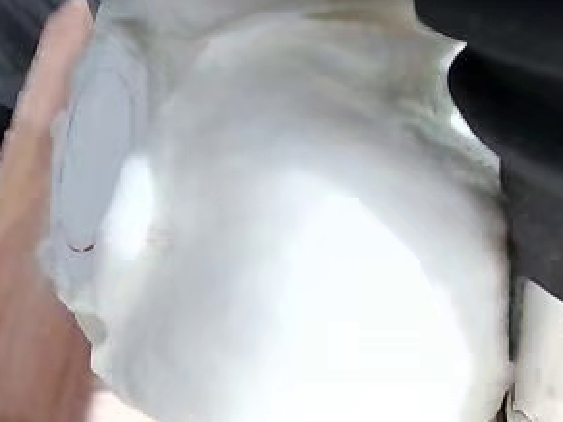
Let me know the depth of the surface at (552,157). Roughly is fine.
0.06 m

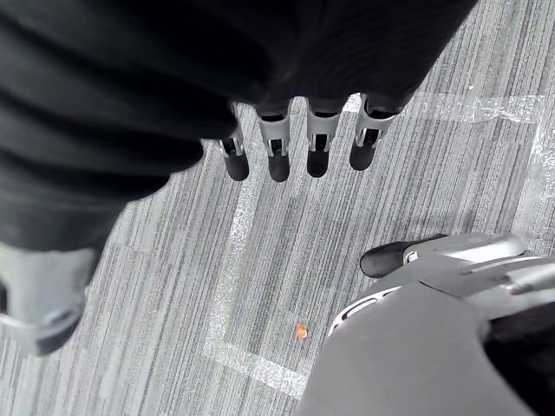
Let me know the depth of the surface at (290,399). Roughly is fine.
0.58 m

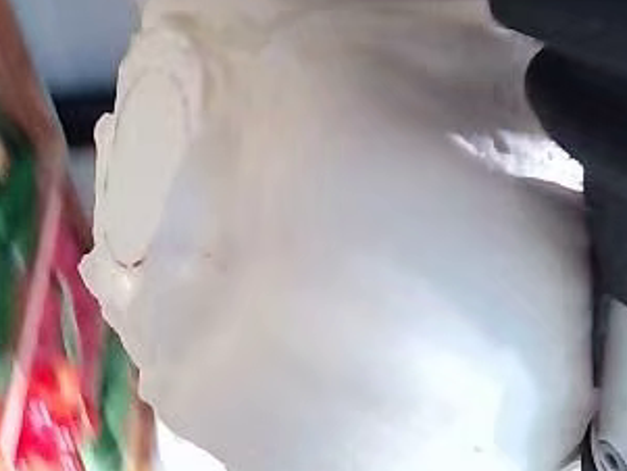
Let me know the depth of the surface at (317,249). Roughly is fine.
0.07 m

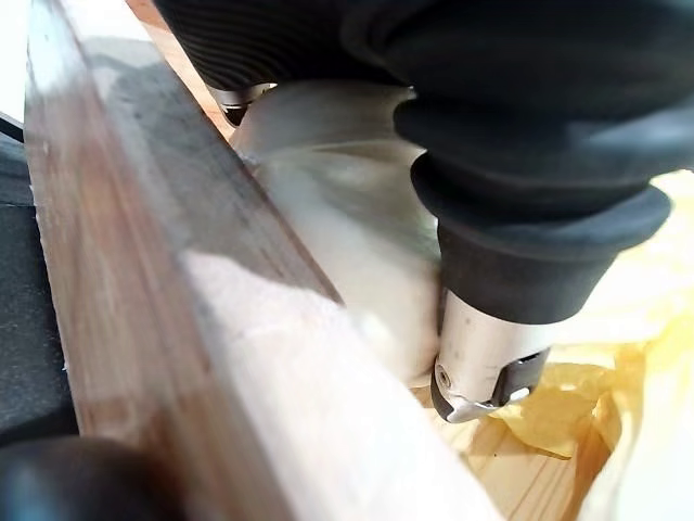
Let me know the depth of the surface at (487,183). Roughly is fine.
0.06 m

